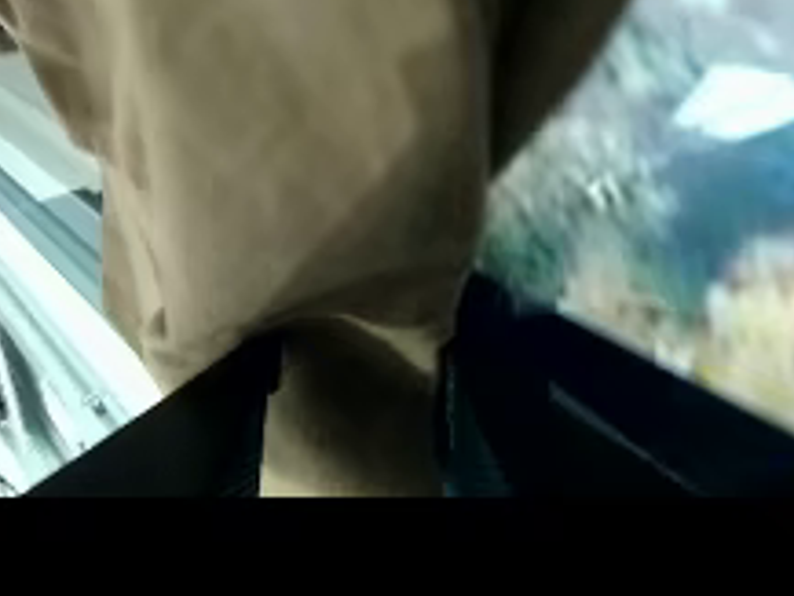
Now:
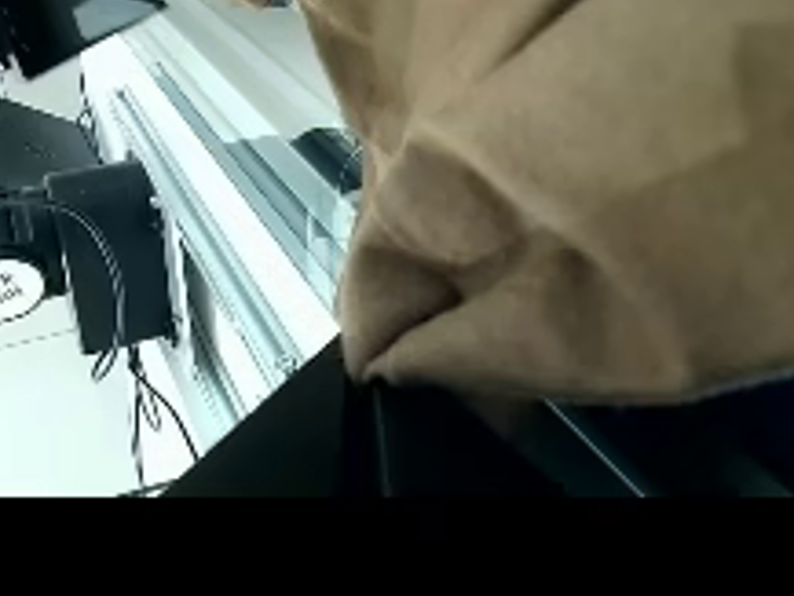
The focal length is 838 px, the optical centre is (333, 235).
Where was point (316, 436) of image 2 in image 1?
on the gripper
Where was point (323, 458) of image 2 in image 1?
on the gripper
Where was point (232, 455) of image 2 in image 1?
on the gripper
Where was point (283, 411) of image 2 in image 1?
on the gripper
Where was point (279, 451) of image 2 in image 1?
on the gripper
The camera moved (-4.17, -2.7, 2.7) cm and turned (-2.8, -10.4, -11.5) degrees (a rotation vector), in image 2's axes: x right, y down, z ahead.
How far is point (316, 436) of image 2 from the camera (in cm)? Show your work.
Match in image 1: it moves with the camera, so can't triangulate
Depth ≈ 11.8 cm
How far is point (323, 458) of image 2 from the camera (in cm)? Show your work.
Match in image 1: it moves with the camera, so can't triangulate
Depth ≈ 11.2 cm
